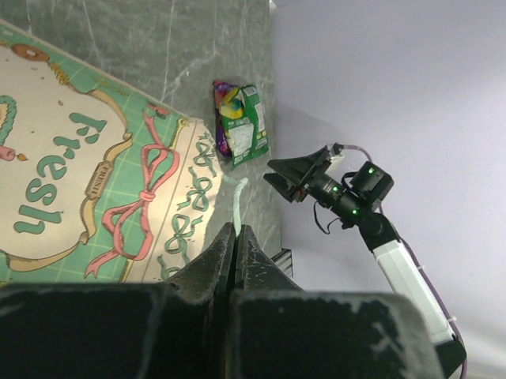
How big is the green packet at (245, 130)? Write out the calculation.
True span ≈ 15.6 cm
Opposite edges: (235, 87), (252, 158)
Span in the image = √((252 - 235)² + (158 - 87)²) = 73 px
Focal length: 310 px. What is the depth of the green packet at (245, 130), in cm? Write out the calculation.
Depth = focal length · true span / span in the image = 310 · 15.6 / 73 = 66.2 cm
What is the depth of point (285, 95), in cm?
88.8
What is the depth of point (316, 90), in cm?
83.8
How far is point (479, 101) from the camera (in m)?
0.653
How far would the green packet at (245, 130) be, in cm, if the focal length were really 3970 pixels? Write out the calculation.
Depth = focal length · true span / span in the image = 3970 · 15.6 / 73 = 848.4 cm
